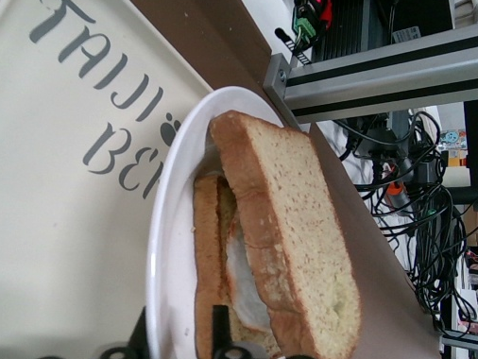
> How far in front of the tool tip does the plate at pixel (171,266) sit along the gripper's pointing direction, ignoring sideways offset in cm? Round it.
1cm
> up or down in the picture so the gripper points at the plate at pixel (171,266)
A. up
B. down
A
